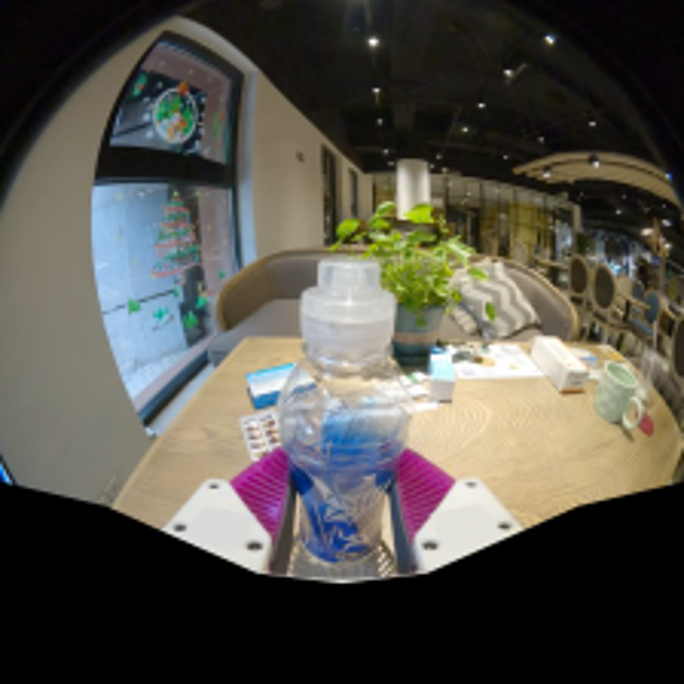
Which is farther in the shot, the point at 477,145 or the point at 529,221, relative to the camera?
the point at 529,221

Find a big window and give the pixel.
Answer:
(145, 261)

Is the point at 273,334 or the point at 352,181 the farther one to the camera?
the point at 352,181

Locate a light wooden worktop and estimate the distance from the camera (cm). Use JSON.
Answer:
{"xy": [520, 444], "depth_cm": 28.8}

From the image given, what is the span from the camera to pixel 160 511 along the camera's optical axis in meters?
0.196

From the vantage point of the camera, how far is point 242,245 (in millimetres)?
1662

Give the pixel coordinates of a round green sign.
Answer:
(175, 117)

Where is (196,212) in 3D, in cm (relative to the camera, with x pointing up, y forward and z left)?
(70.1, 116.9, 80.2)

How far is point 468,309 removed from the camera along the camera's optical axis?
48.32 inches

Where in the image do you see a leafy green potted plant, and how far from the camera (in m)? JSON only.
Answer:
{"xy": [429, 270], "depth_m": 0.424}

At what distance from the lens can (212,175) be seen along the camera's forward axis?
1.188 m

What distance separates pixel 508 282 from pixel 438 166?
16.721ft

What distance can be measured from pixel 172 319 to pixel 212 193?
799mm

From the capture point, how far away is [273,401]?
39.4 cm

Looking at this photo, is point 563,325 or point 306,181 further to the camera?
point 306,181

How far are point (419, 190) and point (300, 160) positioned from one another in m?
3.069

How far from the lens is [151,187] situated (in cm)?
77.3

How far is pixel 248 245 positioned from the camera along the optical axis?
1661 millimetres

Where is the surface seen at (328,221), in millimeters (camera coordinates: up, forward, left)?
(1881, 3921, 244)

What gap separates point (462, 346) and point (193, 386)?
1195 mm

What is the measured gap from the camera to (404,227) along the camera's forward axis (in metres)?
4.379
